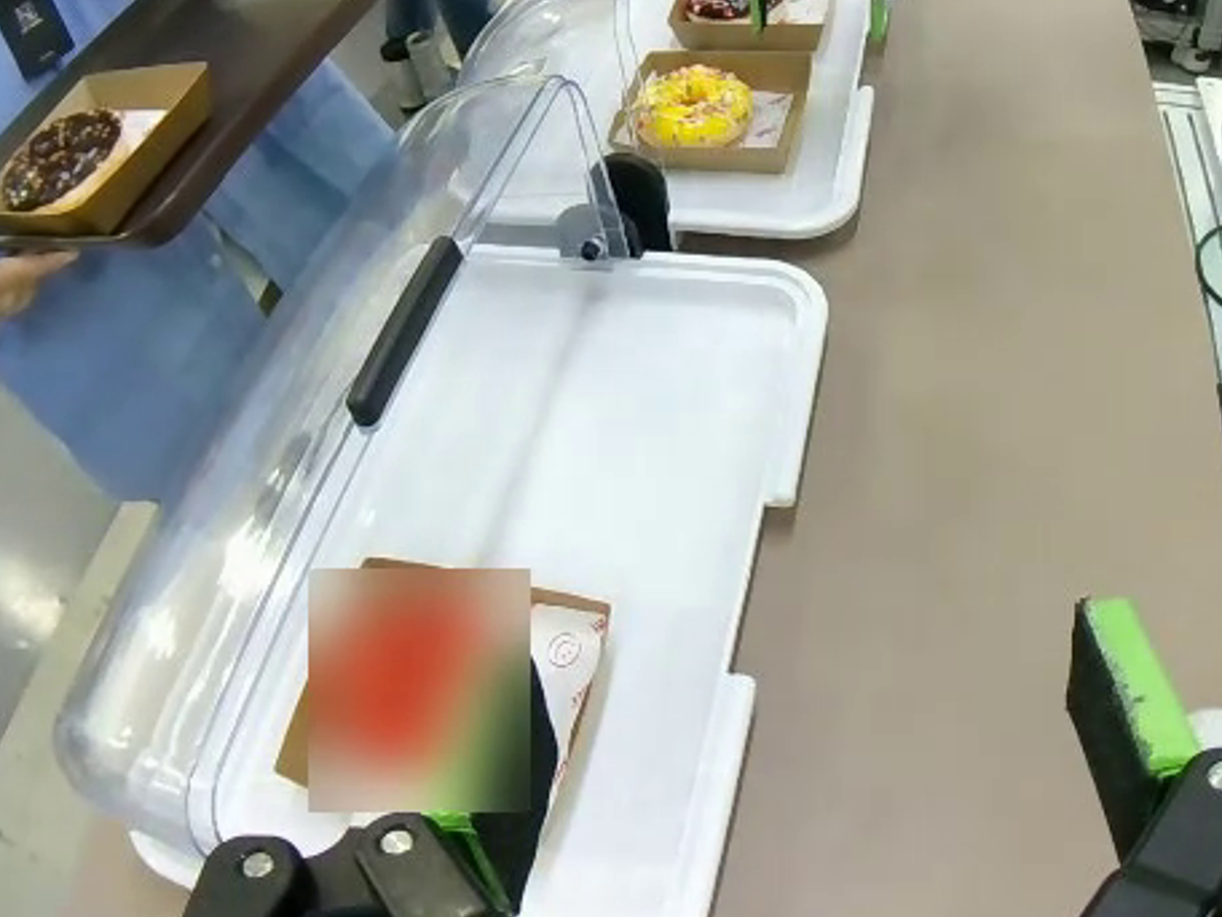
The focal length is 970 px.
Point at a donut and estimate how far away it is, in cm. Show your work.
Location: (695, 105)
Edges: (633, 105), (751, 105)
Apparent span = 751 - 633 = 118 px
Real span ≈ 9.2 cm
Depth = focal length * real span / apparent span = 970 * 9.2 / 118 = 75.6 cm
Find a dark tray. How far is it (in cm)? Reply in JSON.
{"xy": [199, 6], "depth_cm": 56.7}
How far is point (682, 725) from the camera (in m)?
0.447
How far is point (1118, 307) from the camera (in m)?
0.607
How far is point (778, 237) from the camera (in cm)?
64.3
